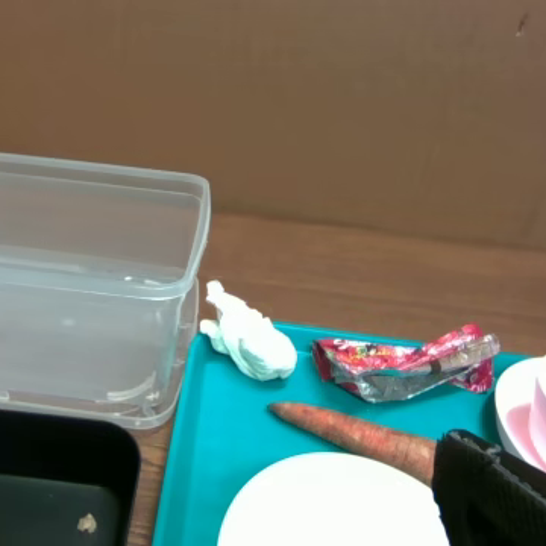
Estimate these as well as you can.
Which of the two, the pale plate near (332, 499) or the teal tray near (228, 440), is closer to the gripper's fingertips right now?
pale plate
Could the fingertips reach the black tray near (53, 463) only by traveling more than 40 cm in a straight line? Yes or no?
No
